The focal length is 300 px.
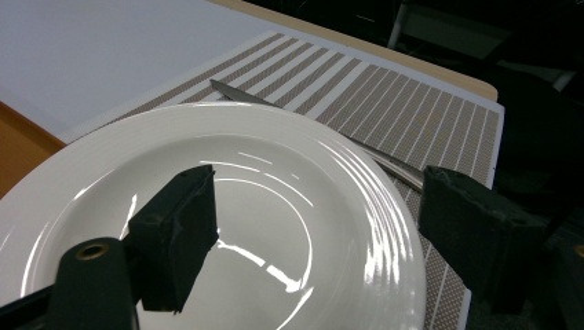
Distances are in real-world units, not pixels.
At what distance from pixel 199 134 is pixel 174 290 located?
0.155 m

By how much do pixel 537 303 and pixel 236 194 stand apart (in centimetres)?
16.3

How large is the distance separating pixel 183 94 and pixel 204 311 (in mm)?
210

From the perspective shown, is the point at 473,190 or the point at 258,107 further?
the point at 258,107

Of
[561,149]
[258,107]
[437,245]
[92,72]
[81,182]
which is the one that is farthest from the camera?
[561,149]

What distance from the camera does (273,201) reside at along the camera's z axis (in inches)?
7.67

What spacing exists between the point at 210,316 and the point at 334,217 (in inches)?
3.31

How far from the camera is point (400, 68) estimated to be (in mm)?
366

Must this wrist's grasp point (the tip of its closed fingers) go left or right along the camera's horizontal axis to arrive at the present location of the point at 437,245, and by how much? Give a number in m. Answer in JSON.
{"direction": "right", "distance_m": 0.034}

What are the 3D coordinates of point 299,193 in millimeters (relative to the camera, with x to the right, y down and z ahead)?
(5, 19, 195)

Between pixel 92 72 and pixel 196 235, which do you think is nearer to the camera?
pixel 196 235

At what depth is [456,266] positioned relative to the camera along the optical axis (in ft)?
0.263

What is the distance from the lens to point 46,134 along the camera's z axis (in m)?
0.214

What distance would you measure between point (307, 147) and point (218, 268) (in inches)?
3.75

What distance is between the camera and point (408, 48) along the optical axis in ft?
5.133

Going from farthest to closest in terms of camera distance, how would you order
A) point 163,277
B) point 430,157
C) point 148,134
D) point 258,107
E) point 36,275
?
point 430,157, point 258,107, point 148,134, point 36,275, point 163,277

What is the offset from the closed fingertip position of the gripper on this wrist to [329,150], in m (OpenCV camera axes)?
(0.017, -0.016, 0.090)

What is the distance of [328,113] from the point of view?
0.946 ft

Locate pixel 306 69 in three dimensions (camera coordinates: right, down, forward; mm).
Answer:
(17, -109, 344)

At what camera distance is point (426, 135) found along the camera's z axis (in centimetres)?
27.8

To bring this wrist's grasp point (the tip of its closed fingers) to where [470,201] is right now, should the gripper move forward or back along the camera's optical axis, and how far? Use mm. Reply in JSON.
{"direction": "back", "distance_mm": 38}

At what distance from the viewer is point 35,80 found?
28.7 cm

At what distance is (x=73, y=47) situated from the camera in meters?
0.339

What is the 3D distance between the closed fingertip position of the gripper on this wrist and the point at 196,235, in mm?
49

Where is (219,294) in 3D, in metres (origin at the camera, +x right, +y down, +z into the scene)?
(-0.037, 0.067, 0.153)

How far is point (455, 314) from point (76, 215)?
212 mm

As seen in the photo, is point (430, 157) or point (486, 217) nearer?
point (486, 217)
